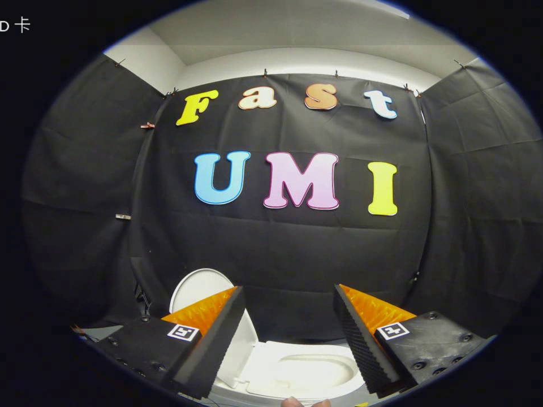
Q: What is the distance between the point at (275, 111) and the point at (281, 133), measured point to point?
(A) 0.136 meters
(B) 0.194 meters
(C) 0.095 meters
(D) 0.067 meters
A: B
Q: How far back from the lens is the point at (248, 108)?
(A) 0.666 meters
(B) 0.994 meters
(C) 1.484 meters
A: B
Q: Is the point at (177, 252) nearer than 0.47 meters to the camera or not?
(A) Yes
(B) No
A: B
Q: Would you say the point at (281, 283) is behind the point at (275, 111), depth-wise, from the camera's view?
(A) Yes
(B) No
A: B
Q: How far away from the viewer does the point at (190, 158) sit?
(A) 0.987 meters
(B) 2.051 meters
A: A
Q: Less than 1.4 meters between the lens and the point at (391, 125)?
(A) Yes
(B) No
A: A
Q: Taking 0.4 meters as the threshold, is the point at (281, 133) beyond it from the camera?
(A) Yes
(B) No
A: A
